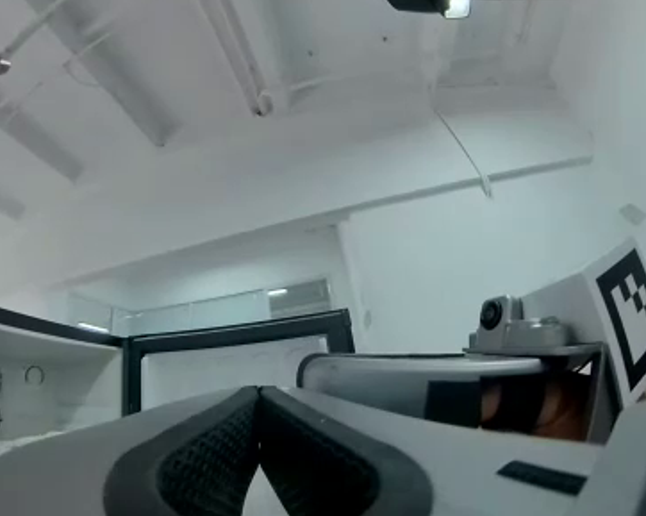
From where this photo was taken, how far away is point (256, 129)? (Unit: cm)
About 287.9 centimeters from the camera.
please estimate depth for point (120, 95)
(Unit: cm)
Somewhere near 214.3 centimeters.
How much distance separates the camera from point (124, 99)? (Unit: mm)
2201 millimeters or so.
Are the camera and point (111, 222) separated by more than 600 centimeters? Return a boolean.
false
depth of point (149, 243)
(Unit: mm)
Depth: 2537 millimeters.
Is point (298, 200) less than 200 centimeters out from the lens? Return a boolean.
false
